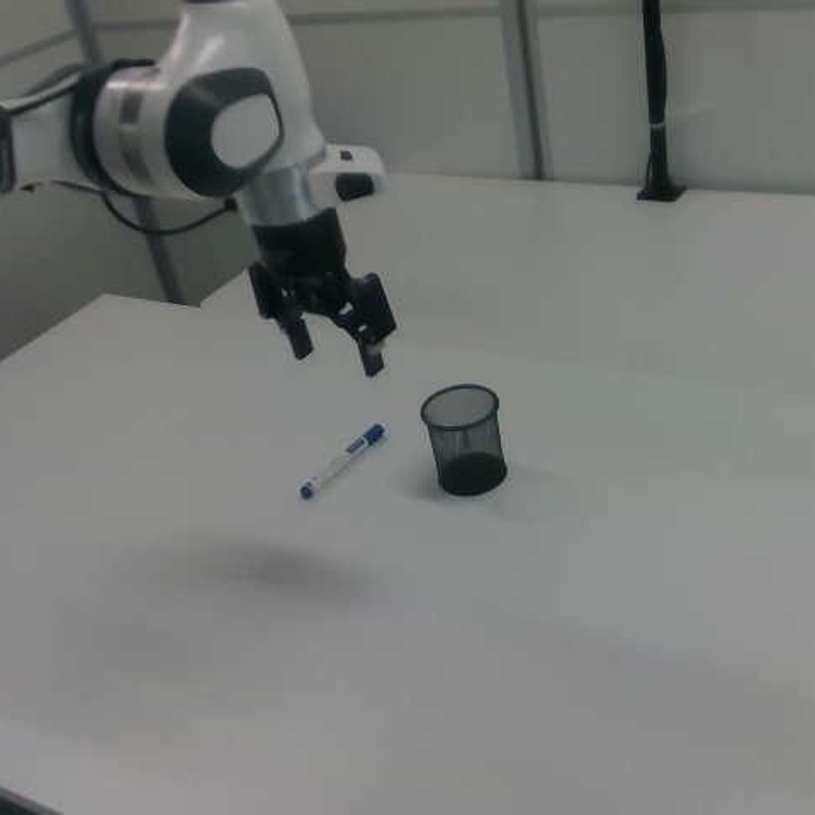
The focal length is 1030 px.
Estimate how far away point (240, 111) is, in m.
0.761
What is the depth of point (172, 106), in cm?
73.3
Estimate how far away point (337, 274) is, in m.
0.919
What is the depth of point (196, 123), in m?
0.738
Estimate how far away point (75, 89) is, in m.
0.778
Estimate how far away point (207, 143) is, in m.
0.745
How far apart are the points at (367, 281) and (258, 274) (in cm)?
12.5
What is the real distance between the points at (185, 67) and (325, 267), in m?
0.213
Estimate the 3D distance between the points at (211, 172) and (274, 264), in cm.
15.4
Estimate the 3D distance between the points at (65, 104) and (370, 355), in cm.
32.7
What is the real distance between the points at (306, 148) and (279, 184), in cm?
3.7
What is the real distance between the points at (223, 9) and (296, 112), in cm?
9.5
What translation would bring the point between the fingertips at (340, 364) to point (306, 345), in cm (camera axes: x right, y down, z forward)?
-3.7, -1.9, 1.9
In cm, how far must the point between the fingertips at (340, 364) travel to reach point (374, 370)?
5.2
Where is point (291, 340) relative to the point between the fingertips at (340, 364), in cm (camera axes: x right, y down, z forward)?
-4.8, -2.3, 0.2
